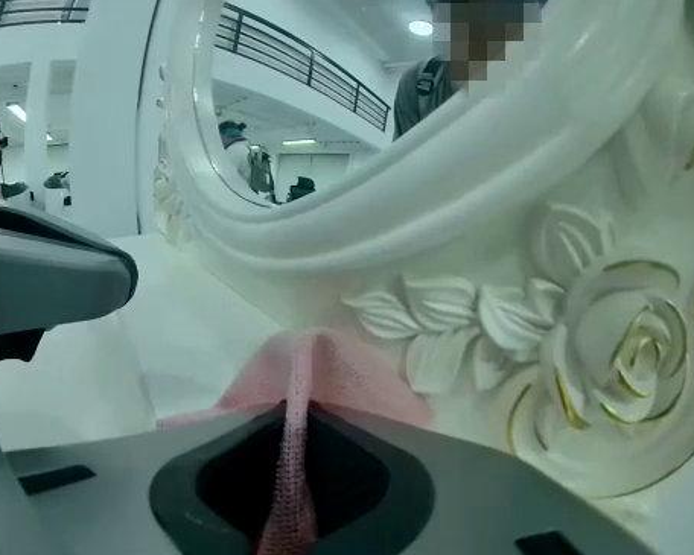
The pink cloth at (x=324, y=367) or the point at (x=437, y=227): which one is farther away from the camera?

Farther: the pink cloth at (x=324, y=367)

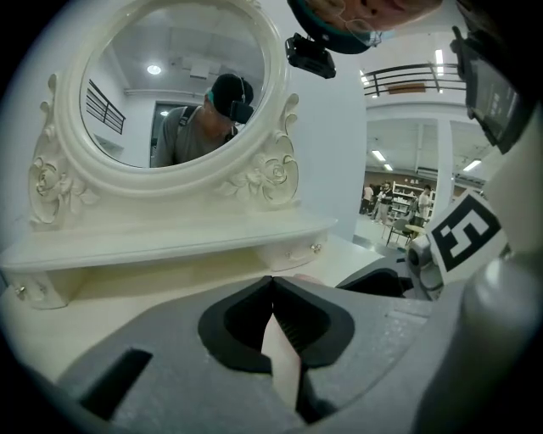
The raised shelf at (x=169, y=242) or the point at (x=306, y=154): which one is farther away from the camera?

Farther: the point at (x=306, y=154)

